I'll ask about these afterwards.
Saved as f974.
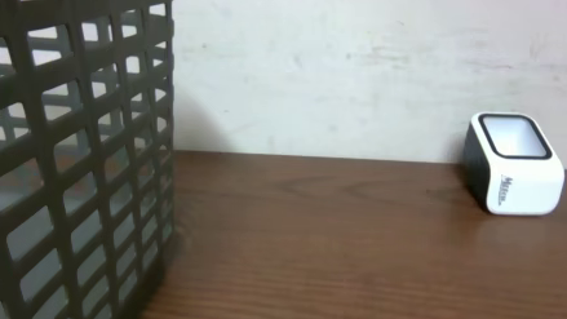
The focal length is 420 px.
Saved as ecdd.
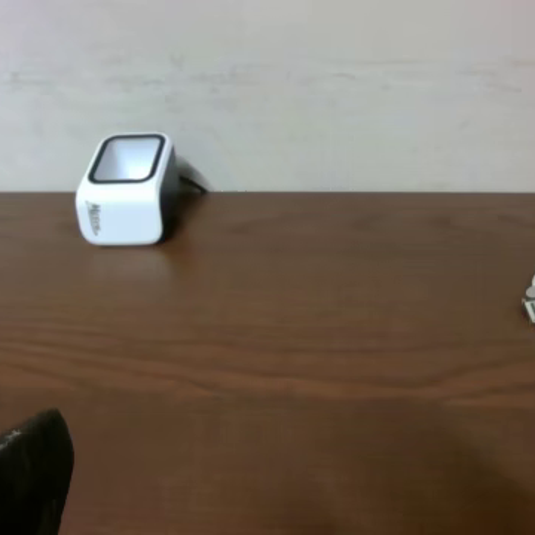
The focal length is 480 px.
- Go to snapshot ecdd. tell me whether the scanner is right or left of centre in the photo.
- Left
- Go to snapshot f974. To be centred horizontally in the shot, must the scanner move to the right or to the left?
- Left
